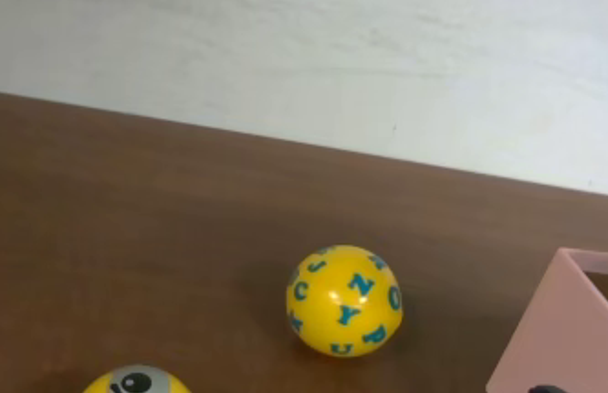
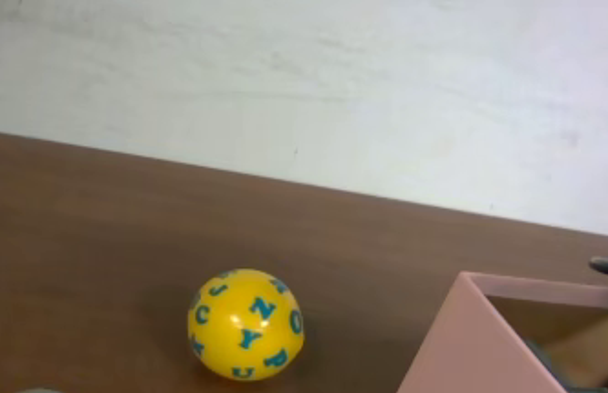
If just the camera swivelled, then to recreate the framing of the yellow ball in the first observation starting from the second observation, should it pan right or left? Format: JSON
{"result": "left"}
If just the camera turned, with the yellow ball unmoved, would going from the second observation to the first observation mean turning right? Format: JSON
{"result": "no"}
